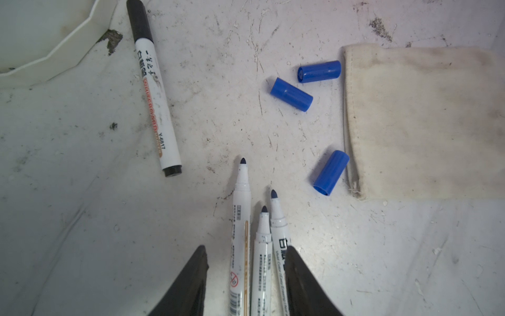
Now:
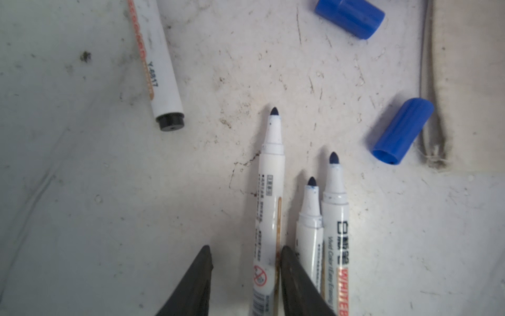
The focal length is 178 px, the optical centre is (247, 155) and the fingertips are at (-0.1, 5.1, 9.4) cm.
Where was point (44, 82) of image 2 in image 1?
[82, 144]
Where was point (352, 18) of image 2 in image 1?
[293, 99]
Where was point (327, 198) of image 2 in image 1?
[271, 223]
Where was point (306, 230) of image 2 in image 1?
[259, 245]
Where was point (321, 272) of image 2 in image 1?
[275, 277]
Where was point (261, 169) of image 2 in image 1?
[234, 202]
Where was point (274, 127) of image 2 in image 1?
[242, 171]
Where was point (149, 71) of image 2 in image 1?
[159, 139]
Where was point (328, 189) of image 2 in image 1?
[271, 216]
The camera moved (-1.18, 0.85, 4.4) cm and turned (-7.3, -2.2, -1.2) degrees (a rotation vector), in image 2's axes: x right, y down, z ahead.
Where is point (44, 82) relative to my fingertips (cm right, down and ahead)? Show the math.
Match in image 1: (82, 144)
Lens distortion: small
Corrected for the turn = (82, 144) rotated by (7.3, 2.2, 1.2) degrees = (92, 118)
Disparity in x = 92 - 44 = 48 px
Pixels from centre = 92 - 247 = -155 px
Depth = (focal length * move right - pixels from centre * move ahead) / disparity = (178 * (-1.18) - (-155) * 4.4) / 48 = (-210.04 - (-682)) / 48 = 471.96 / 48 = 9.8 cm
Right of the camera ~ -11.3 cm
Down from the camera ~ -3.8 cm
From the fingertips = (right, down, depth) - fingertips = (-11.3, -3.8, 9.8) - (-0.1, 5.1, 9.4) = (-11.2, -8.9, 0.4) cm
Between the fingers? no
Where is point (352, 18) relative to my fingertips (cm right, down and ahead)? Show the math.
Match in image 1: (293, 99)
Lens distortion: small
Corrected for the turn = (293, 99) rotated by (7.3, 2.2, 1.2) degrees = (304, 73)
Disparity in y = 73 - 18 = 55 px
Pixels from centre = 73 - 155 = -82 px
Depth = (focal length * move down - pixels from centre * move ahead) / disparity = (178 * 0.85 - (-82) * 4.4) / 55 = (151.3 - (-360.8)) / 55 = 512.1 / 55 = 9.3 cm
Right of the camera ~ 5.5 cm
Down from the camera ~ -6.8 cm
From the fingertips = (right, down, depth) - fingertips = (5.5, -6.8, 9.3) - (-0.1, 5.1, 9.4) = (5.6, -11.9, -0.1) cm
Between the fingers? no
